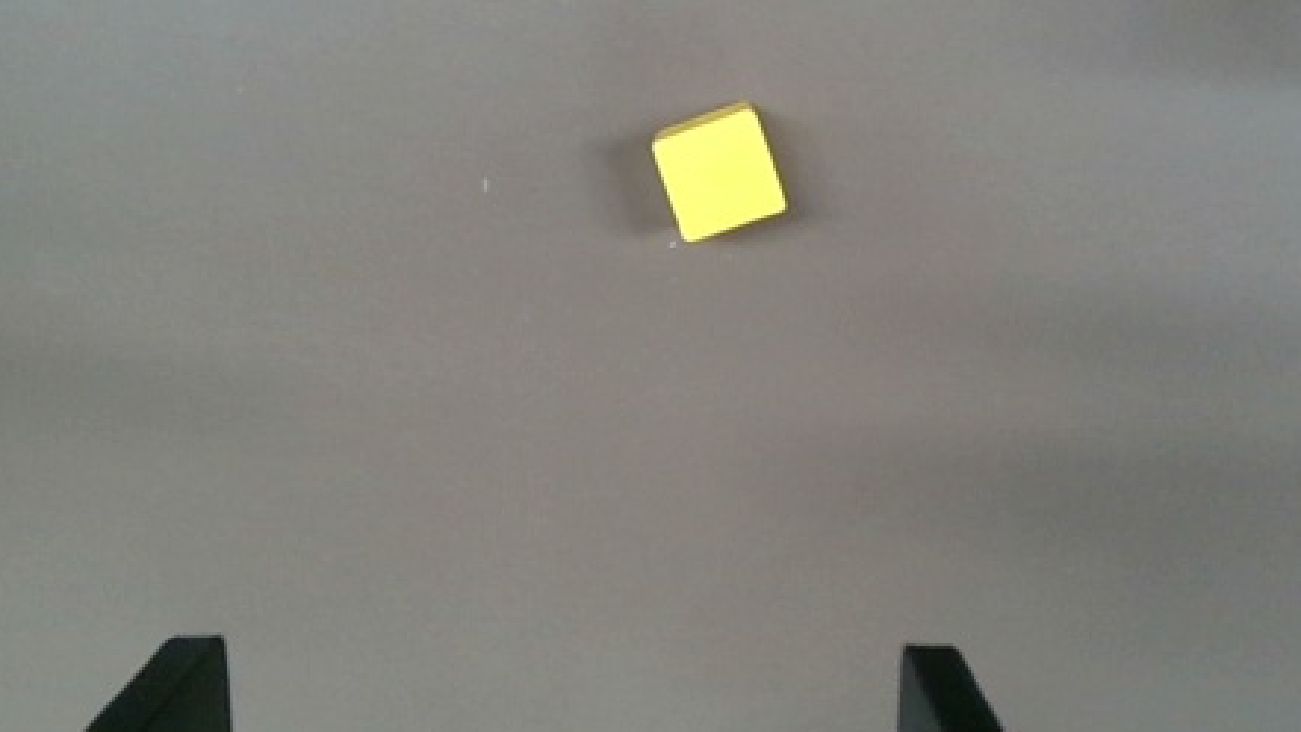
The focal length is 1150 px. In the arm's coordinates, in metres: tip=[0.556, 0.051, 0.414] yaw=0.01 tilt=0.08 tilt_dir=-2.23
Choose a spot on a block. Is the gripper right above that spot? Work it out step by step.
Block: pixel (718, 172)
Going straight down, the gripper lands at: (663, 227)
Error right in the picture ≈ 0.026 m
Error up in the picture ≈ 0.033 m
Picture right, in the arm's axes = (cos(yaw), sin(yaw)) = (cos(0.01), sin(0.01)) = (1.000, 0.010)
Picture up, in the arm's axes = (-sin(yaw), cos(yaw)) = (-0.010, 1.000)
Move = error right × picture right + error up × picture up = 0.026 × (1.000, 0.010) + 0.033 × (-0.010, 1.000) = (0.026, 0.033) m
New position = tip + move = (0.556, 0.051) + (0.026, 0.033) = (0.582, 0.084) m
Distance to move = √(0.026² + 0.033²) = 0.042 m
Lined up (within 0.02 m)? 0.042 ≥ 0.02, so no
